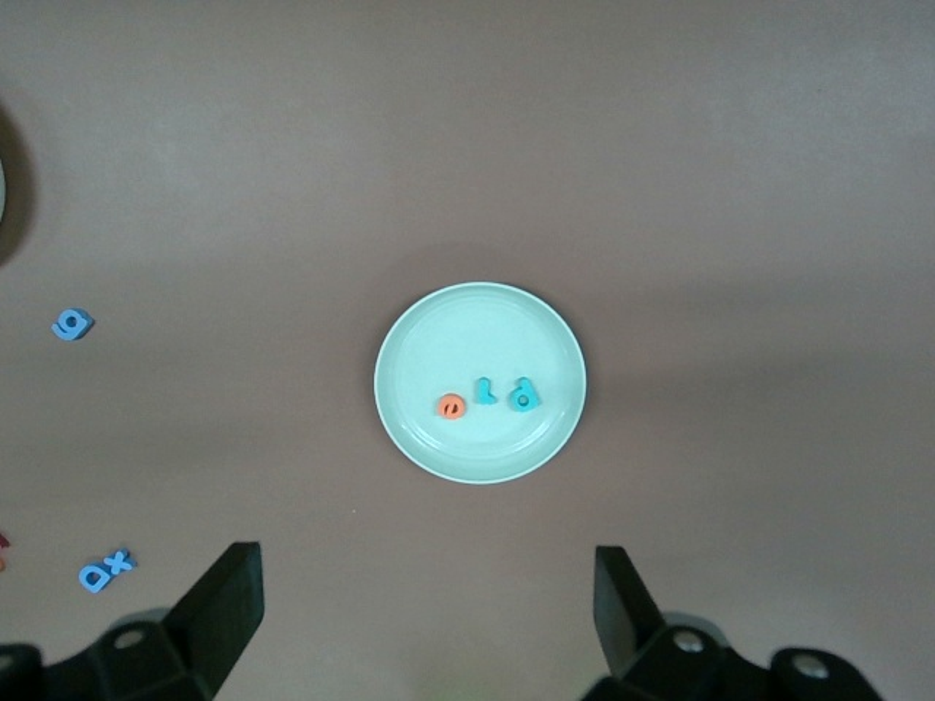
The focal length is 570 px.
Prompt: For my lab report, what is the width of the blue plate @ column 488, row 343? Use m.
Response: 0.198 m

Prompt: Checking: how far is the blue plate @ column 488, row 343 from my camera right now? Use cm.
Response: 54.1 cm

